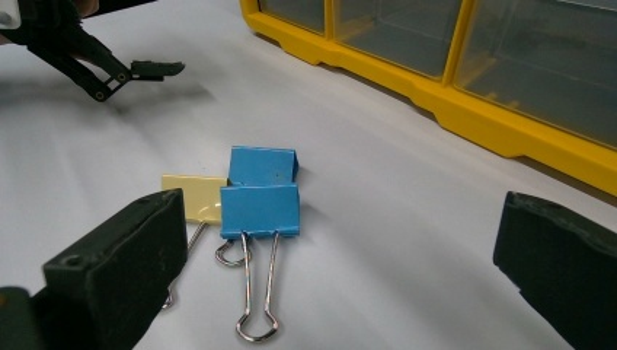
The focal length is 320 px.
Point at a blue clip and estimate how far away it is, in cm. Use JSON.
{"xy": [262, 166], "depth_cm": 19.6}
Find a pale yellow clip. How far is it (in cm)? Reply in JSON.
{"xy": [200, 187], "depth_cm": 18.2}
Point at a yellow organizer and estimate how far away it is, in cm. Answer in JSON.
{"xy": [502, 63], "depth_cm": 18.8}
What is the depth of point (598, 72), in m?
0.16
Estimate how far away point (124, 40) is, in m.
0.41
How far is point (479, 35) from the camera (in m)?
0.19
